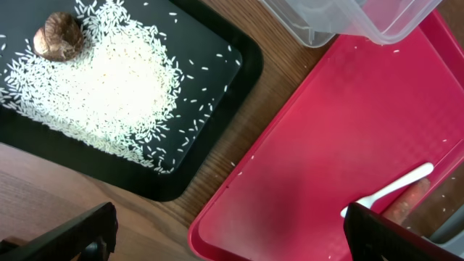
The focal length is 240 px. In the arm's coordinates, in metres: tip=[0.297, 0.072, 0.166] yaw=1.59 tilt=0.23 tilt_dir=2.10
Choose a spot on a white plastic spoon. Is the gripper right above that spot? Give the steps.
White plastic spoon: at (424, 170)
Spot straight below the gripper: (200, 108)
Error right in the picture ≈ 0.336 m
Error up in the picture ≈ -0.110 m
Picture right, in the arm's axes = (cos(yaw), sin(yaw)) = (cos(1.59), sin(1.59)) = (-0.019, 1.000)
Picture up, in the arm's axes = (-sin(yaw), cos(yaw)) = (-1.000, -0.019)
Move = error right × picture right + error up × picture up = 0.336 × (-0.019, 1.000) + (-0.110) × (-1.000, -0.019) = (0.104, 0.338) m
Goal = tip + move = (0.297, 0.072) + (0.104, 0.338) = (0.401, 0.410) m
Distance to move = √(0.104² + 0.338²) = 0.354 m
Lined up (within 0.02 m)? 0.354 ≥ 0.02, so no
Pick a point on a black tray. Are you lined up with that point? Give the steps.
Black tray: at (25, 134)
Spot straight below the gripper: (200, 108)
Error right in the picture ≈ -0.165 m
Error up in the picture ≈ -0.015 m
Picture right, in the arm's axes = (cos(yaw), sin(yaw)) = (cos(1.59), sin(1.59)) = (-0.019, 1.000)
Picture up, in the arm's axes = (-sin(yaw), cos(yaw)) = (-1.000, -0.019)
Move = error right × picture right + error up × picture up = -0.165 × (-0.019, 1.000) + (-0.015) × (-1.000, -0.019) = (0.018, -0.165) m
Goal = tip + move = (0.297, 0.072) + (0.018, -0.165) = (0.315, -0.093) m
Distance to move = √(0.018² + (-0.165)²) = 0.166 m
Lined up (within 0.02 m)? 0.166 ≥ 0.02, so no
